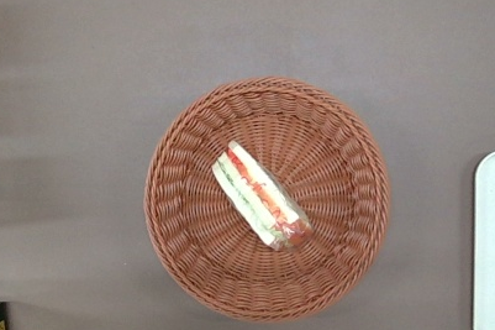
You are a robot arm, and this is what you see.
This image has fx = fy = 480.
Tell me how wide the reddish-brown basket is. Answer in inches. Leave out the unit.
11
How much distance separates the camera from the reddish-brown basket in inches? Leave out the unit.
23
